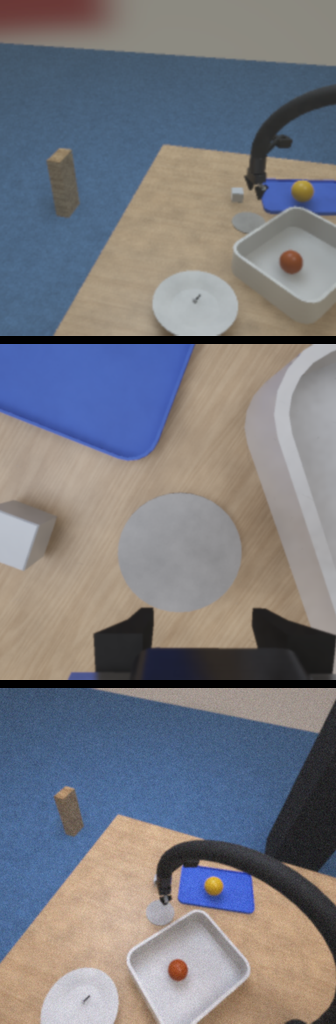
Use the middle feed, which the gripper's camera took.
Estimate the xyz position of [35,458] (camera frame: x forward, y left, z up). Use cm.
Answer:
(23.2, 9.8, 4.0)

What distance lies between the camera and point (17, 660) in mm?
260

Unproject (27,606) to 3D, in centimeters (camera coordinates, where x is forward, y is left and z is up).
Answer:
(25.1, 11.2, -7.5)

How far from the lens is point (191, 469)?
0.759 feet

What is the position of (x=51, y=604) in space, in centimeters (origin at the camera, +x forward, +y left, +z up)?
(25.1, 9.4, -7.4)

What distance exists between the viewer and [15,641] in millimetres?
257

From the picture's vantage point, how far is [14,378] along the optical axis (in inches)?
8.64

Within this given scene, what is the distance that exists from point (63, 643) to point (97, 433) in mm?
171

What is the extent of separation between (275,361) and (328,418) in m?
0.056

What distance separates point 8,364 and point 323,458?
0.769 feet

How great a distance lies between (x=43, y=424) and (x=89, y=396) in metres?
0.038

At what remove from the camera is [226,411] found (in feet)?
0.735

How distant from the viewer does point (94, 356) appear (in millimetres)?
216

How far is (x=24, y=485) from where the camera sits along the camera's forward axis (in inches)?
9.25

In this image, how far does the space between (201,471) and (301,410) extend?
8.3cm

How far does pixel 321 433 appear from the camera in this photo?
22.2 centimetres

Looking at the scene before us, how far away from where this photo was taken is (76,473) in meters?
0.233
